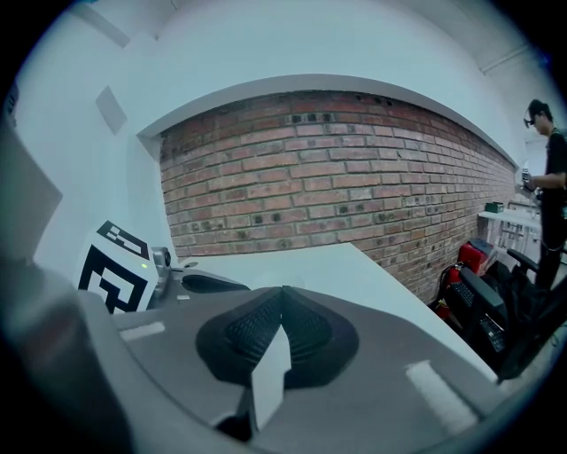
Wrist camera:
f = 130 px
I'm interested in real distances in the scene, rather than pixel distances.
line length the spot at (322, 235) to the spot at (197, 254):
0.622 m.
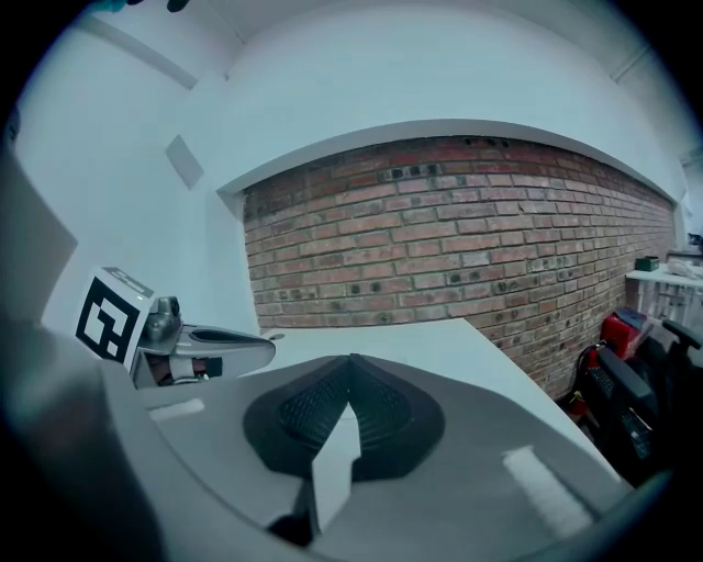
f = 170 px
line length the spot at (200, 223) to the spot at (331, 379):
0.795 m.
